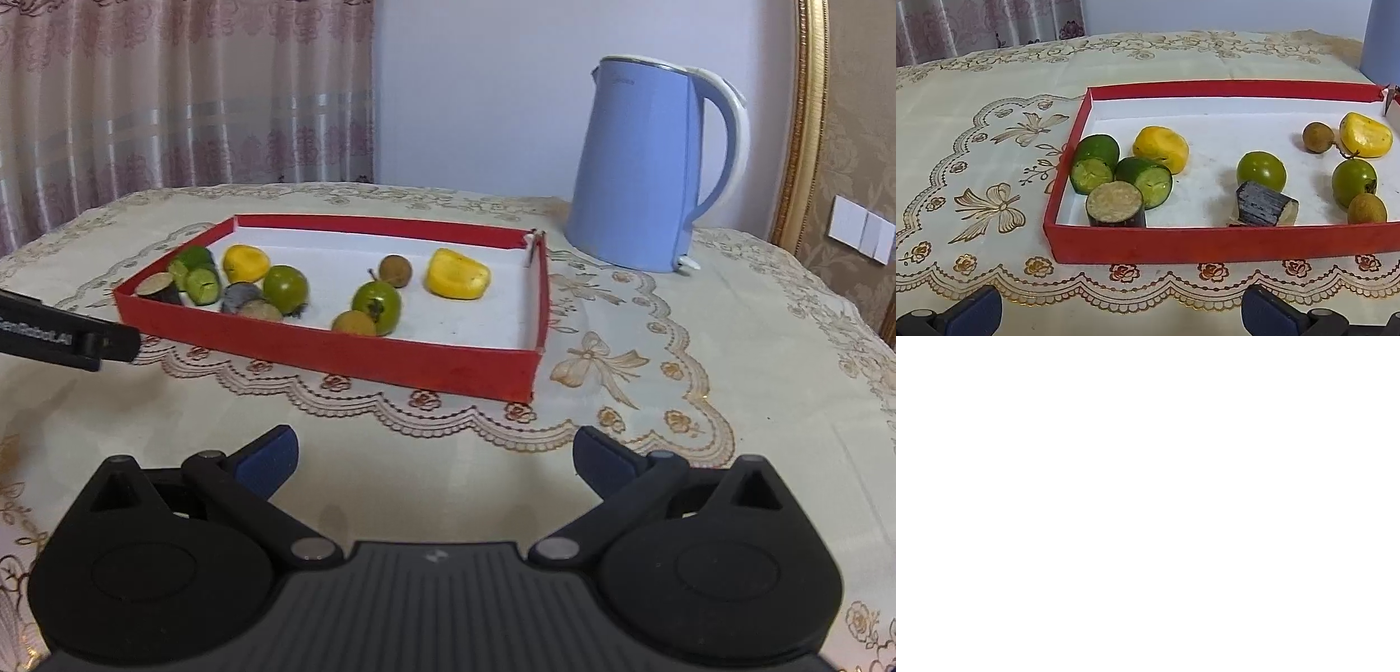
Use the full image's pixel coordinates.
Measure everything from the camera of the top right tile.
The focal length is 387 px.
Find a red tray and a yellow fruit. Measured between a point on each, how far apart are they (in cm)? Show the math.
Red tray: pixel (1259, 241), depth ~ 20.5 cm
Yellow fruit: pixel (1160, 149), depth ~ 27.8 cm
Gap in the image plane ~ 7.7 cm
Depth gap = 27.8 - 20.5 = 7.3 cm
Distance = sqrt(gap in the image plane**2 + depth gap**2) = sqrt(7.7**2 + 7.3**2) = 10.6 cm
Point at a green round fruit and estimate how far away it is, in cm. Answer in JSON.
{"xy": [1261, 172], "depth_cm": 23.8}
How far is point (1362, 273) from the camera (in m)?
0.203
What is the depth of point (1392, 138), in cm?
27.8
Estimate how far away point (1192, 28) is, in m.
1.165
